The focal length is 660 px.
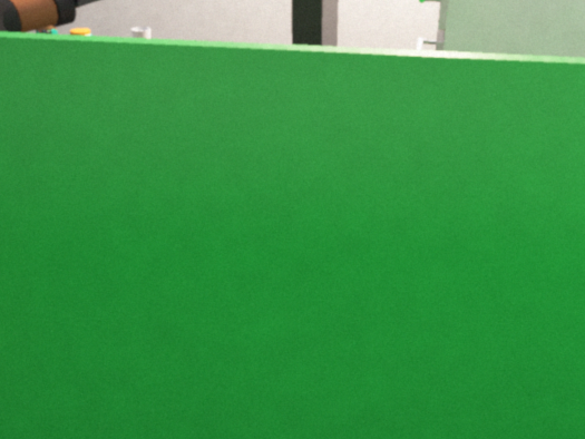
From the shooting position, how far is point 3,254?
75.9cm

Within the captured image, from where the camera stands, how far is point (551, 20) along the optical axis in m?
1.000

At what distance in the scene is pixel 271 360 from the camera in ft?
2.501

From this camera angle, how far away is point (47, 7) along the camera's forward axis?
1.209m

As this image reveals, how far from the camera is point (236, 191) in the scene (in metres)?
0.667

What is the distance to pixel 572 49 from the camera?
3.324ft

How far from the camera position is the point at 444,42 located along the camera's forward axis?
3.489ft

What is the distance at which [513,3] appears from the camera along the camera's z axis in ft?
3.283

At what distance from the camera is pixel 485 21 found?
102.1 cm

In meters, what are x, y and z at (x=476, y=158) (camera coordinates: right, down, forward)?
(0.170, -0.056, 0.607)
